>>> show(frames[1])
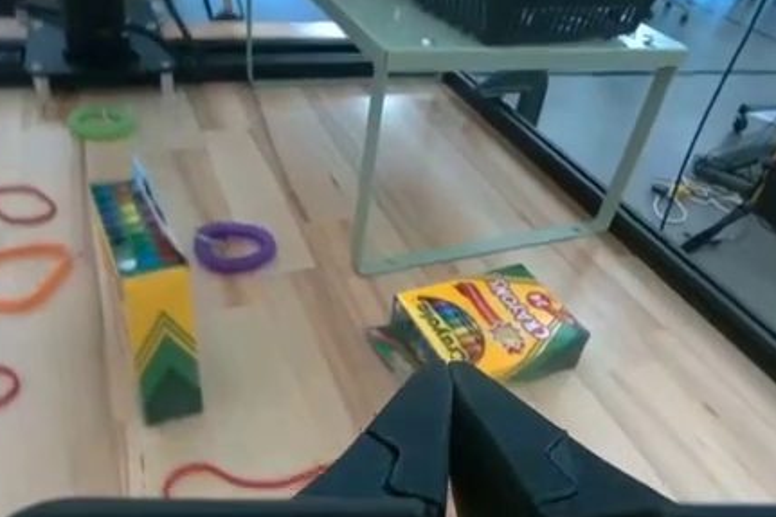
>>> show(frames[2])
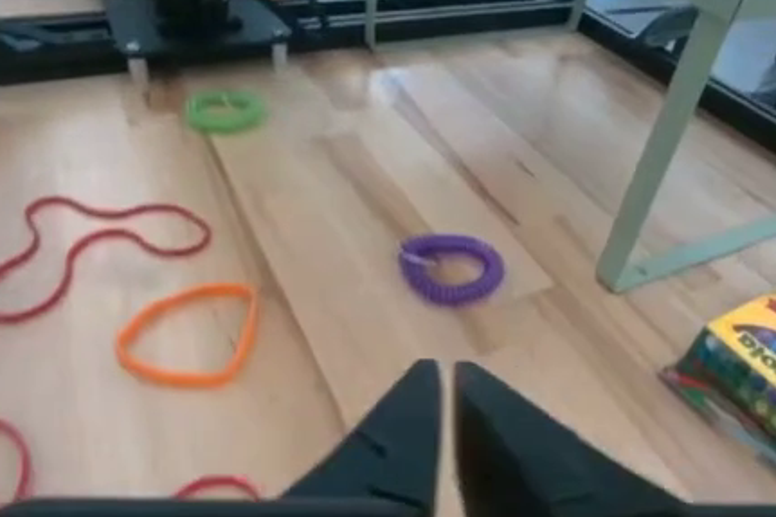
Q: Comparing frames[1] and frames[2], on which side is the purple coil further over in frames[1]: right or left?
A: Left
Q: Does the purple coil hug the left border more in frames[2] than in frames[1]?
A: No
